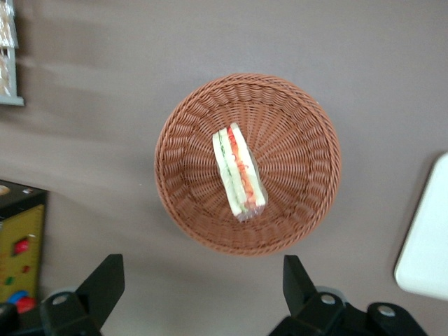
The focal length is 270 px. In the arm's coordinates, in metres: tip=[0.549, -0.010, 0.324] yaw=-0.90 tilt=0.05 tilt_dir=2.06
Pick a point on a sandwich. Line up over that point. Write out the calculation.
Sandwich: pixel (238, 171)
Going straight down, the gripper lands at: (224, 183)
Offset right in the image ≈ 0.019 m
Offset up in the image ≈ 0.016 m
Image right, in the arm's axes = (cos(yaw), sin(yaw)) = (cos(-0.90), sin(-0.90)) = (0.622, -0.783)
Image up, in the arm's axes = (-sin(yaw), cos(yaw)) = (0.783, 0.622)
Move = offset right * image right + offset up * image up = 0.019 * (0.622, -0.783) + 0.016 * (0.783, 0.622) = (0.024, -0.005) m
Goal = tip + move = (0.549, -0.010) + (0.024, -0.005) = (0.573, -0.015) m
Distance to move = sqrt(0.024^2 + (-0.005)^2) = 0.025 m
Lined up before the move (within 0.02 m)? 0.025 >= 0.02, so no
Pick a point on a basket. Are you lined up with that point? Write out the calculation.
Basket: pixel (301, 126)
Going straight down, the gripper lands at: (224, 183)
Offset right in the image ≈ 0.123 m
Offset up in the image ≈ 0.081 m
Image right, in the arm's axes = (cos(yaw), sin(yaw)) = (cos(-0.90), sin(-0.90)) = (0.622, -0.783)
Image up, in the arm's axes = (-sin(yaw), cos(yaw)) = (0.783, 0.622)
Move = offset right * image right + offset up * image up = 0.123 * (0.622, -0.783) + 0.081 * (0.783, 0.622) = (0.140, -0.046) m
Goal = tip + move = (0.549, -0.010) + (0.140, -0.046) = (0.689, -0.056) m
Distance to move = sqrt(0.140^2 + (-0.046)^2) = 0.147 m
Lined up (within 0.02 m)? 0.147 >= 0.02, so no
